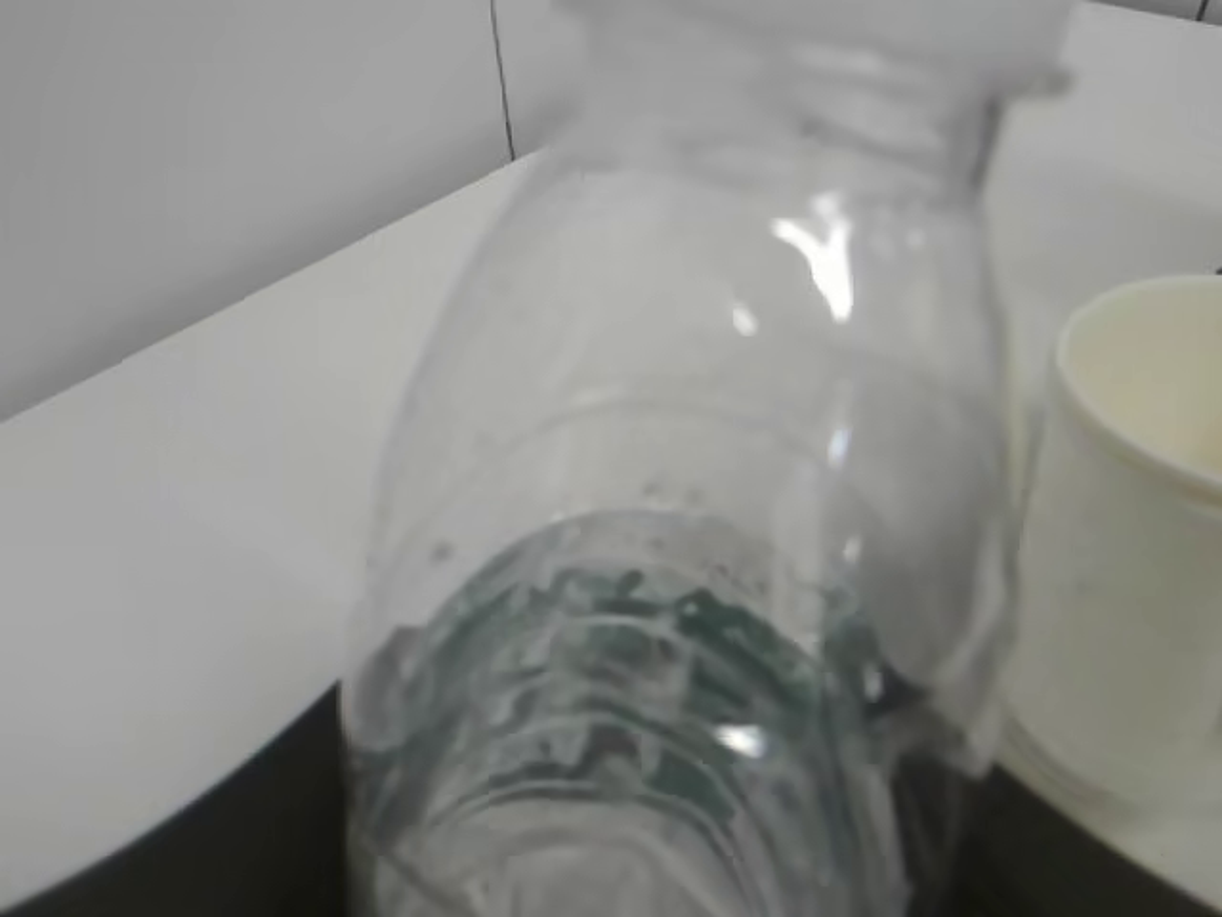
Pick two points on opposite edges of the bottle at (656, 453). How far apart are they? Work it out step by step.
Actual size ≈ 20.6 cm
Endpoints: (395, 430), (1009, 485)
Size in the image = sqrt((1009 - 395)^2 + (485 - 430)^2) = 616 px
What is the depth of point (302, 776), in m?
0.083
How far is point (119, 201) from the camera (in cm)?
34.8
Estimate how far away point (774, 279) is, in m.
0.405
